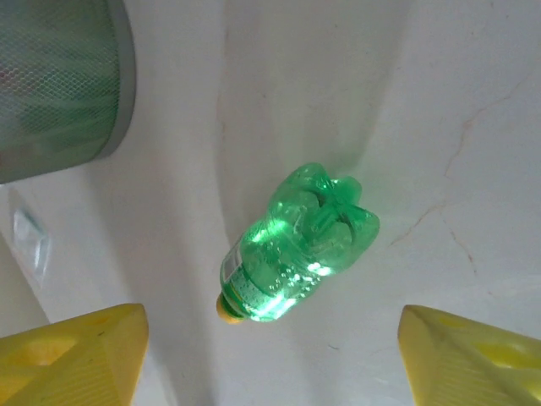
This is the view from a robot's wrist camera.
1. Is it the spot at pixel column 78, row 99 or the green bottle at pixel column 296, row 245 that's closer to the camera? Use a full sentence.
When the spot at pixel column 78, row 99 and the green bottle at pixel column 296, row 245 are compared by distance to the camera, the closer is the green bottle at pixel column 296, row 245.
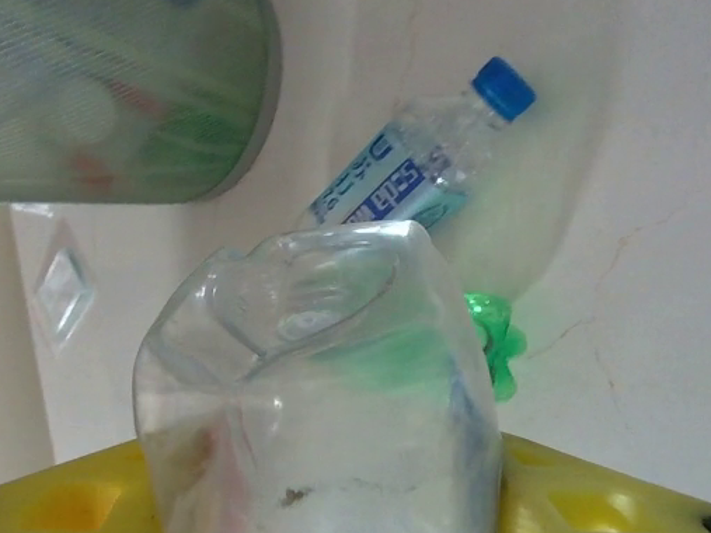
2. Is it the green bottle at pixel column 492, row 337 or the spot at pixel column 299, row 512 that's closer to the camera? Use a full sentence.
When the green bottle at pixel column 492, row 337 and the spot at pixel column 299, row 512 are compared by distance to the camera, the closer is the spot at pixel column 299, row 512.
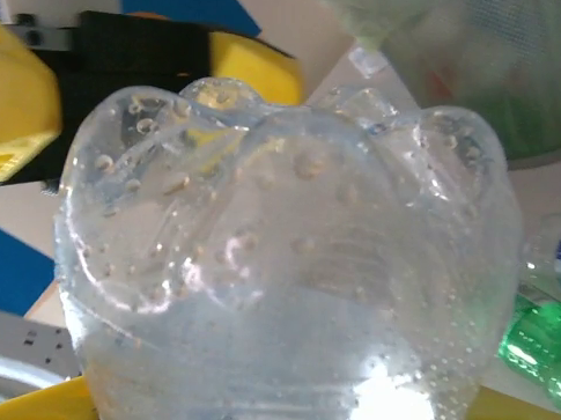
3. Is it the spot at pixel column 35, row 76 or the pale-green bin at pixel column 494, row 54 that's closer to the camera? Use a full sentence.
When the spot at pixel column 35, row 76 and the pale-green bin at pixel column 494, row 54 are compared by distance to the camera, the closer is the spot at pixel column 35, row 76.
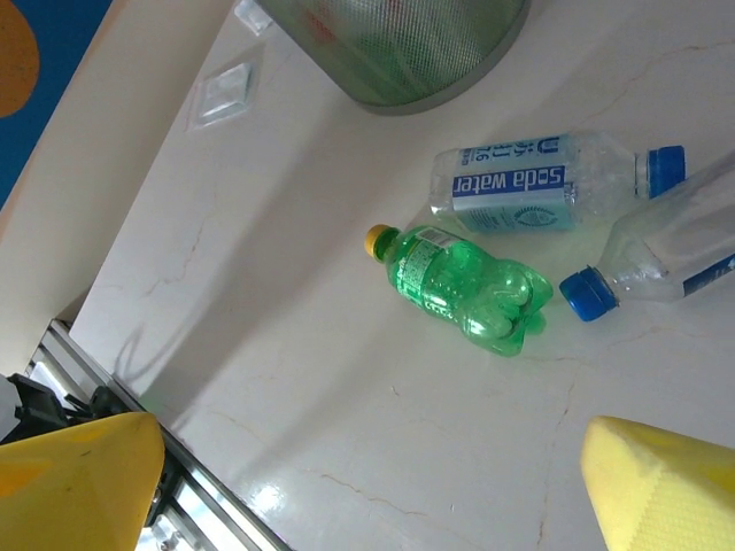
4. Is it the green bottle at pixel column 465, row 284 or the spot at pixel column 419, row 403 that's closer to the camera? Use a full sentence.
When the green bottle at pixel column 465, row 284 and the spot at pixel column 419, row 403 are compared by distance to the camera, the closer is the green bottle at pixel column 465, row 284.
